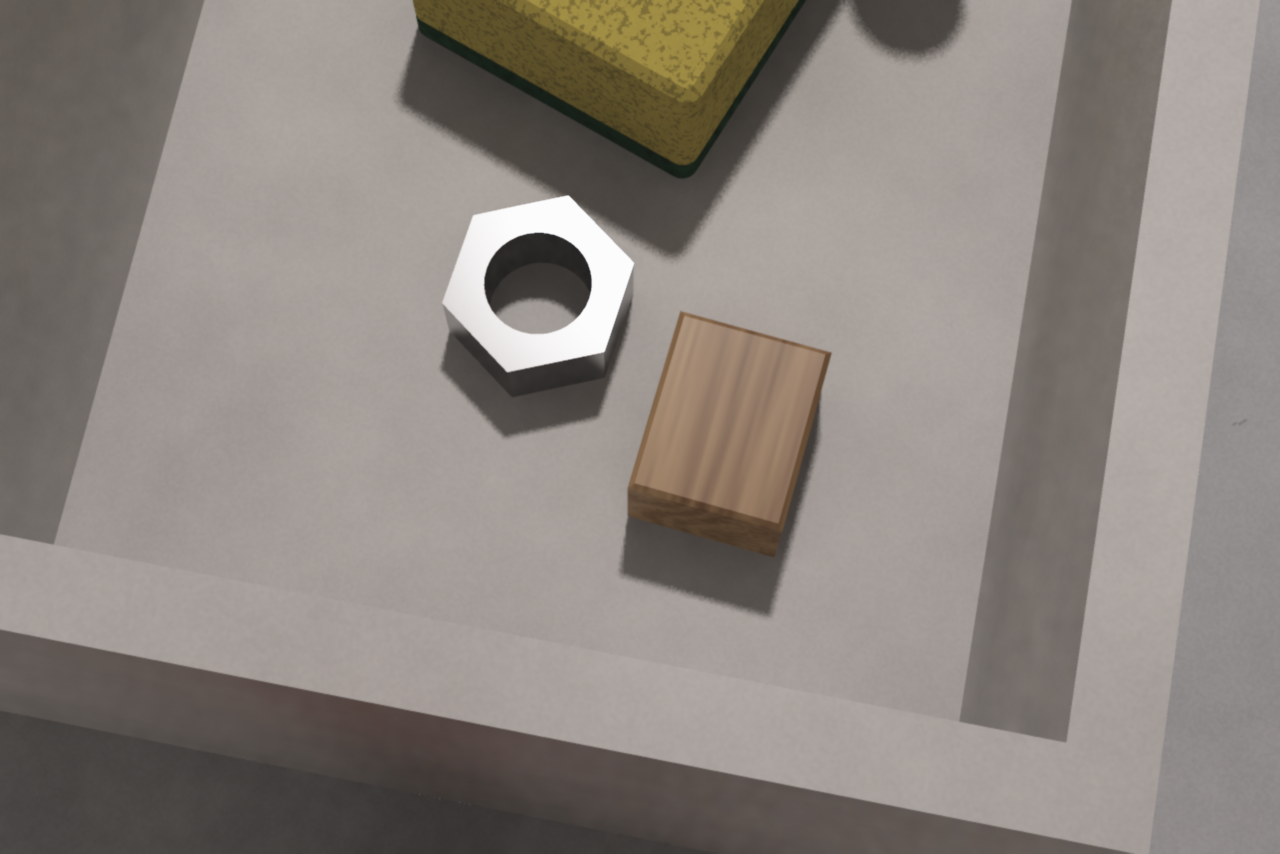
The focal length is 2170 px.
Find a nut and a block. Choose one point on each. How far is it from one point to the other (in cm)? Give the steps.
Nut: pixel (517, 248), depth ≈ 41.9 cm
Block: pixel (726, 434), depth ≈ 39.5 cm
Gap across the image ≈ 5.3 cm
Depth gap = 41.9 − 39.5 = 2.4 cm
Distance = √(gap across the image² + depth gap²) = √(5.3² + 2.4²) = 5.8 cm
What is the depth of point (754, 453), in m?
0.394
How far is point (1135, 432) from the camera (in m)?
0.299
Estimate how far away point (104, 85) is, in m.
0.392
